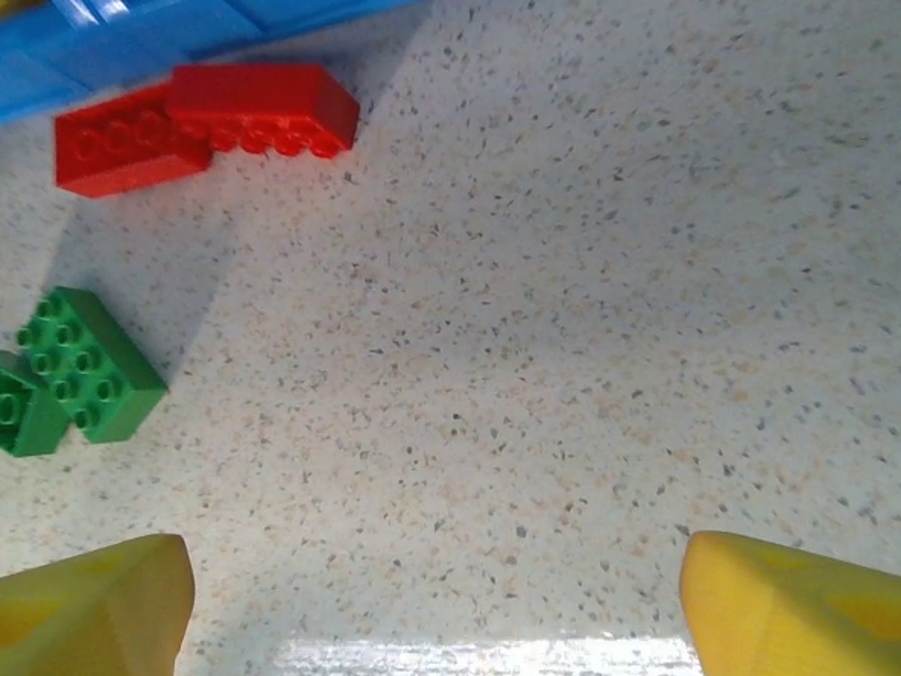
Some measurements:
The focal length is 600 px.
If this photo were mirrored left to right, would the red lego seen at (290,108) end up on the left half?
No
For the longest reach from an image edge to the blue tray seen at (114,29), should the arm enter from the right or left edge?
Right
